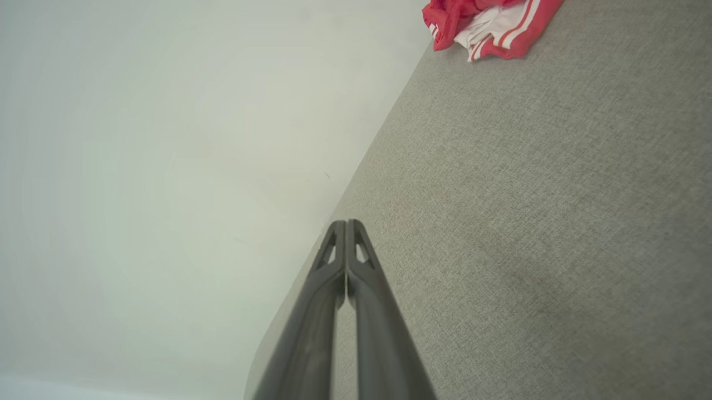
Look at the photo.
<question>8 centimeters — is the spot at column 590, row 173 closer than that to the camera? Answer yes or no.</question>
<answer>no</answer>
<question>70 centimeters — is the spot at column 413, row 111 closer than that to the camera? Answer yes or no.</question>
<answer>yes</answer>
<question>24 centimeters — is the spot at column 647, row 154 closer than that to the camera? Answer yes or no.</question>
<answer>yes</answer>
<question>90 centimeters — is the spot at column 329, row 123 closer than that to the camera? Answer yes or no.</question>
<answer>yes</answer>
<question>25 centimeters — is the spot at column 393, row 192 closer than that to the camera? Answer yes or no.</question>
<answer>no</answer>
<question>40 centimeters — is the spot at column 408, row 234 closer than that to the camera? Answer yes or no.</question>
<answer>yes</answer>
